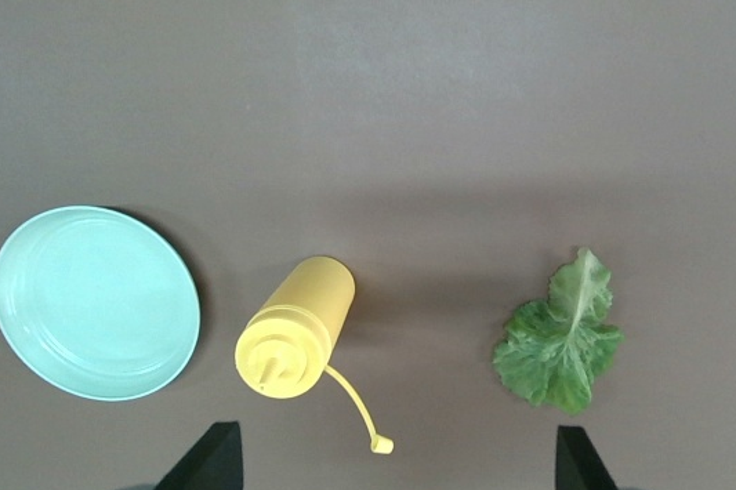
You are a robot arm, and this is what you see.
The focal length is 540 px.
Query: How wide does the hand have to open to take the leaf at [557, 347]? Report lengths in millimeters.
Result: My estimate is 107 mm.
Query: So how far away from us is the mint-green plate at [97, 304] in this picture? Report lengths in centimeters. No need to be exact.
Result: I'd estimate 53 cm.
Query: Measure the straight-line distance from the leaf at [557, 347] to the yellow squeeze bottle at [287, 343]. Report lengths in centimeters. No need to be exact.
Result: ~27 cm
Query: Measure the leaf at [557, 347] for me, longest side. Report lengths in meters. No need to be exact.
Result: It measures roughly 0.16 m.
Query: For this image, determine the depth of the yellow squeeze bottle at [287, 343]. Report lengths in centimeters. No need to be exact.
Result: It's roughly 36 cm from the lens.
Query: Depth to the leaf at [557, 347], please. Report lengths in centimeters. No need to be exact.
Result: Roughly 52 cm from the viewpoint.
